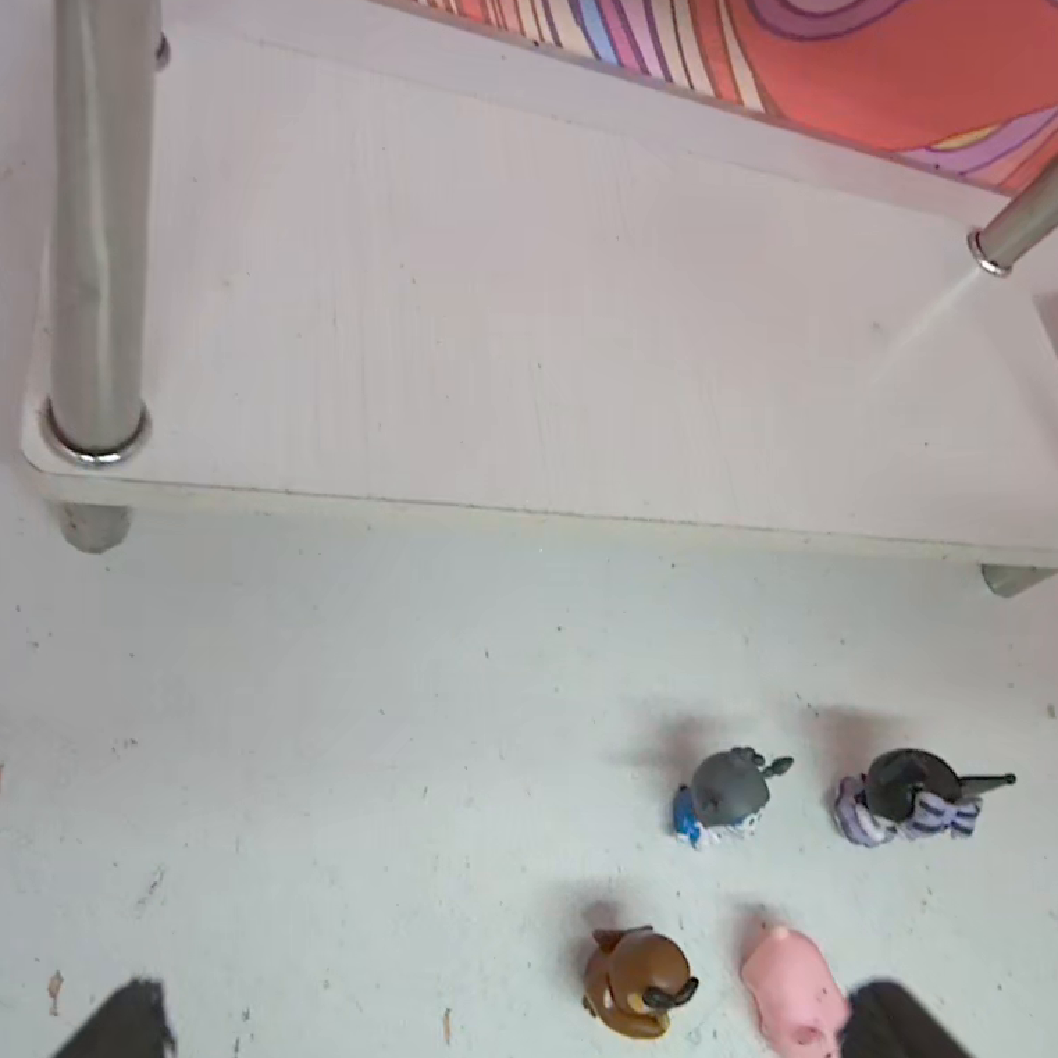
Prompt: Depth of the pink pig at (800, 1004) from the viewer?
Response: ~33.7 centimetres.

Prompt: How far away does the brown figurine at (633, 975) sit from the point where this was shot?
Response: ~30.5 centimetres.

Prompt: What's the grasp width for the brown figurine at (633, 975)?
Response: ~3.7 centimetres.

